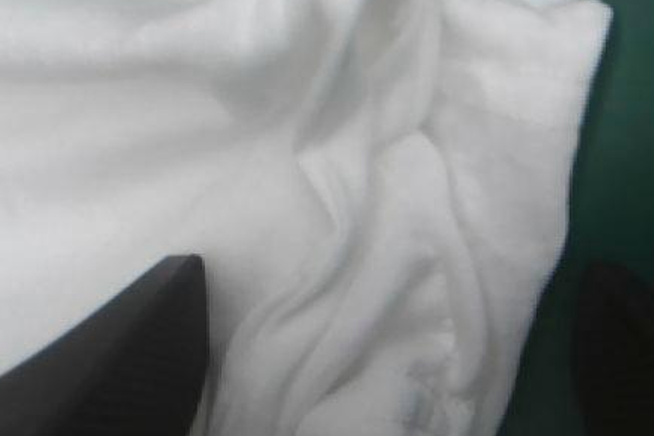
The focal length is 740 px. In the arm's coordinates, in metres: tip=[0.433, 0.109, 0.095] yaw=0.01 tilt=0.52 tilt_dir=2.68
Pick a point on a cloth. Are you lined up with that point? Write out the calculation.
Cloth: at (163, 62)
Spot straight below the gripper: (392, 310)
Error right in the picture: about -0.040 m
Error up in the picture: about 0.038 m
Picture right, in the arm's axes = (cos(yaw), sin(yaw)) = (cos(0.01), sin(0.01)) = (1.000, 0.010)
Picture up, in the arm's axes = (-sin(yaw), cos(yaw)) = (-0.010, 1.000)
Move = error right * picture right + error up * picture up = -0.040 * (1.000, 0.010) + 0.038 * (-0.010, 1.000) = (-0.040, 0.038) m
Target = tip + move = (0.433, 0.109) + (-0.040, 0.038) = (0.393, 0.147) m
Length of the move = sqrt((-0.040)^2 + 0.038^2) = 0.055 m
Lined up (within 0.02 m)? 0.055 >= 0.02, so no
